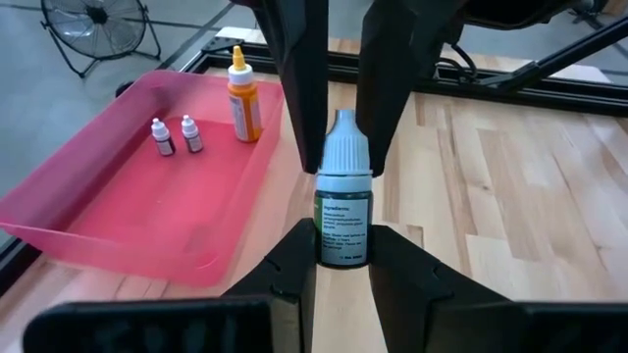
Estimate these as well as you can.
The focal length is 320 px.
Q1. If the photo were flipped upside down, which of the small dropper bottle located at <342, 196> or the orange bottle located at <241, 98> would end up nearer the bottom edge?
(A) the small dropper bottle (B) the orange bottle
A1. B

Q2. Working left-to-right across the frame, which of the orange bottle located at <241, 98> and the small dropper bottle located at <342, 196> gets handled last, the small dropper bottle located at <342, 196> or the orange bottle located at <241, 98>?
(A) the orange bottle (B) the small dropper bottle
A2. B

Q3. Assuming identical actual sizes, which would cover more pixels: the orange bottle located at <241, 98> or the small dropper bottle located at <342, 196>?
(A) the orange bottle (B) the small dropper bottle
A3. B

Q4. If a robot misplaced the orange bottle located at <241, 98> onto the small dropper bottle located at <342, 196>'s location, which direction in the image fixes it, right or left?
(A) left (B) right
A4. A

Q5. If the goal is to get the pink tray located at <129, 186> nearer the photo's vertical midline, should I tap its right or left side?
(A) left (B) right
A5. A

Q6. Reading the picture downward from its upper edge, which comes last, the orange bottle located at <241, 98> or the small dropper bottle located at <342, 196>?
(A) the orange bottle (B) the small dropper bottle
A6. B

